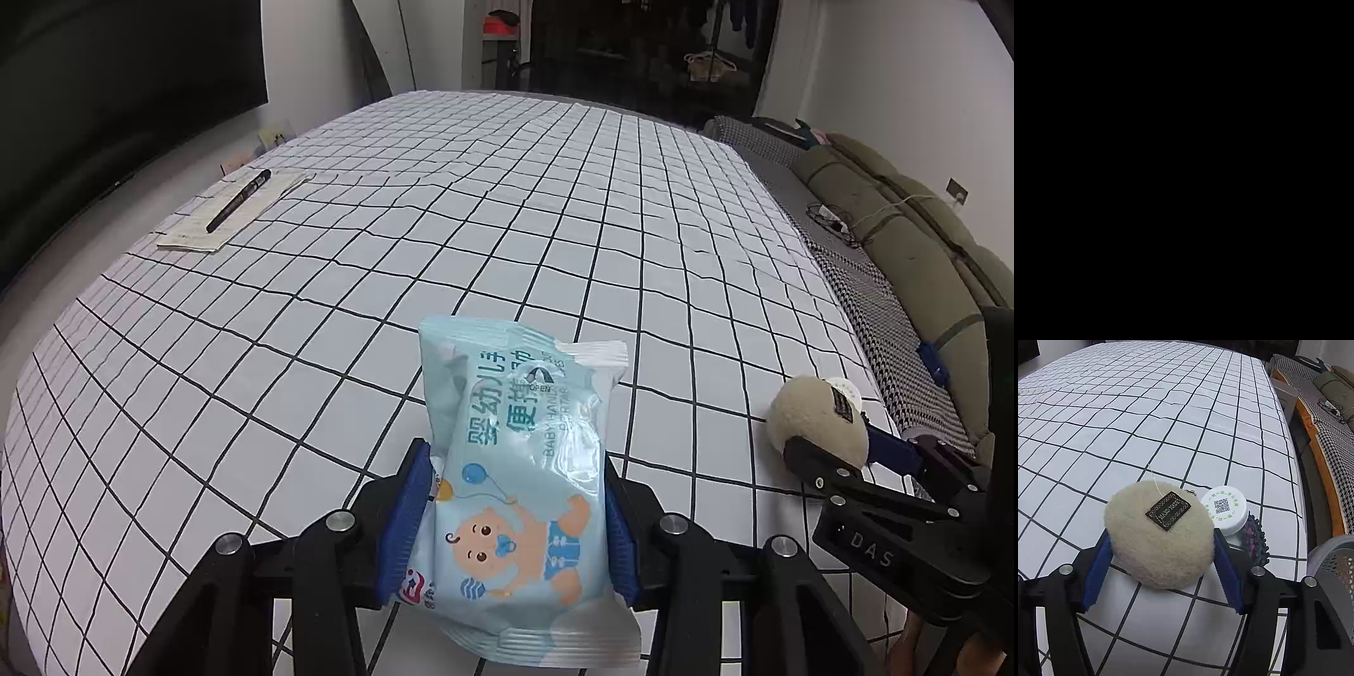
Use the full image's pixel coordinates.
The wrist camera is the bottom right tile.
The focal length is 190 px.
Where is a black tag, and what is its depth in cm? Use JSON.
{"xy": [1168, 511], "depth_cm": 10.7}
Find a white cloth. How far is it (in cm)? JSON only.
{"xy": [1130, 417], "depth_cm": 24.3}
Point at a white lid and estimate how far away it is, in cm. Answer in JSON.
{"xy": [1224, 509], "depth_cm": 13.5}
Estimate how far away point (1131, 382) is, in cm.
32.8
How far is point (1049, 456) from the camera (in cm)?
20.0
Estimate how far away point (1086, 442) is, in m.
0.213
